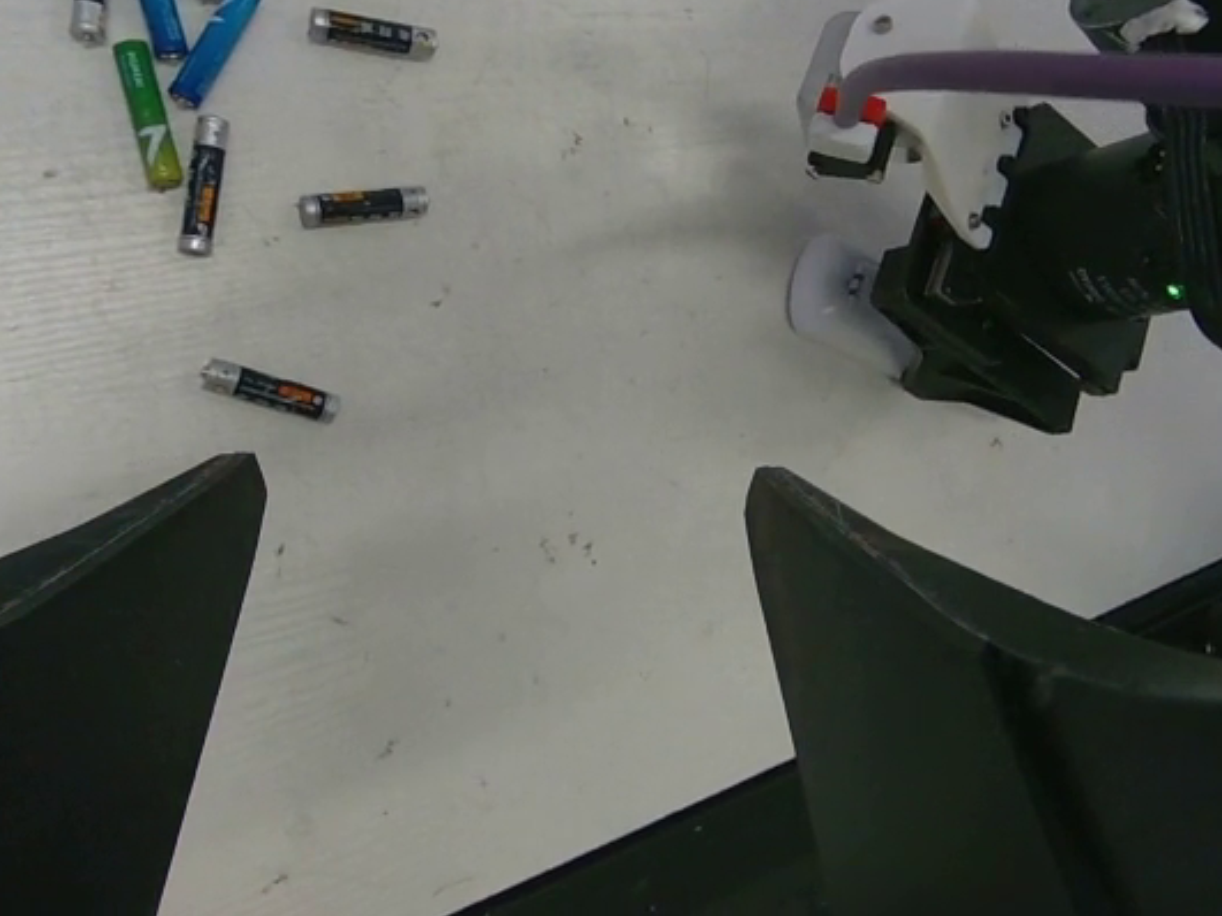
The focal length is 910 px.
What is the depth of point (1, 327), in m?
0.260
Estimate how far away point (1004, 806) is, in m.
0.068
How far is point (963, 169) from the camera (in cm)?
27.6
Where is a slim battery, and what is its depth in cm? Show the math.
Position in the image: (334, 28)
Opposite edges: (309, 23), (435, 47)
Apparent size = √((435 - 309)² + (47 - 23)²) = 128 px
Physical size ≈ 4.2 cm
Distance = focal length × physical size / apparent size = 910 × 4.2 / 128 = 29.9 cm
